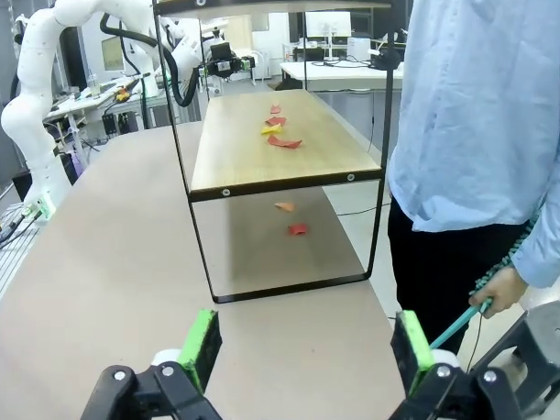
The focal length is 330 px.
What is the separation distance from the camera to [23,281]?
1.457 ft

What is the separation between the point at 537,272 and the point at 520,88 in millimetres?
266

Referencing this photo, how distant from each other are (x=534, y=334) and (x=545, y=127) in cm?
70.6

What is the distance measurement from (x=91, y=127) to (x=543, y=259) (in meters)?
2.707

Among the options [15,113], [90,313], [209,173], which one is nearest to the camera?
[209,173]

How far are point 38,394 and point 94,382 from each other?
0.086 m

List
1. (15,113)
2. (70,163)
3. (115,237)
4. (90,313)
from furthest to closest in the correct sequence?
(70,163), (15,113), (115,237), (90,313)

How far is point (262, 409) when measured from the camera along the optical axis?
0.281 m

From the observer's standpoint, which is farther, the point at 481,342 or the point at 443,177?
the point at 481,342

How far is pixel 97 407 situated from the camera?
7.2cm

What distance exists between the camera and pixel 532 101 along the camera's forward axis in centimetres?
33.3

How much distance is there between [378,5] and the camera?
0.254m

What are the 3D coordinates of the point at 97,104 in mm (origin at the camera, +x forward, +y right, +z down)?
(2084, -1332, -778)

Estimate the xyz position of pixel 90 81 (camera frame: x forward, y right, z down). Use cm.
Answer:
(234.2, -160.8, -109.8)

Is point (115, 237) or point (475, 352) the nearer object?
point (115, 237)

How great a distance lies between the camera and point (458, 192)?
0.461 m

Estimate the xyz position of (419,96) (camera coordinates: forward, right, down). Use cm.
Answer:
(49.1, 22.9, -18.8)

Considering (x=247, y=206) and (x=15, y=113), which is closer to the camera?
(x=247, y=206)

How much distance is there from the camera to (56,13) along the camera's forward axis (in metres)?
0.615

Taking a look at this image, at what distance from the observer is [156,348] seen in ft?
1.135

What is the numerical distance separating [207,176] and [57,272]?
1.152 feet

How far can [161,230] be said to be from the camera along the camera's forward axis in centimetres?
54.8

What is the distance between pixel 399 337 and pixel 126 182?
731 millimetres
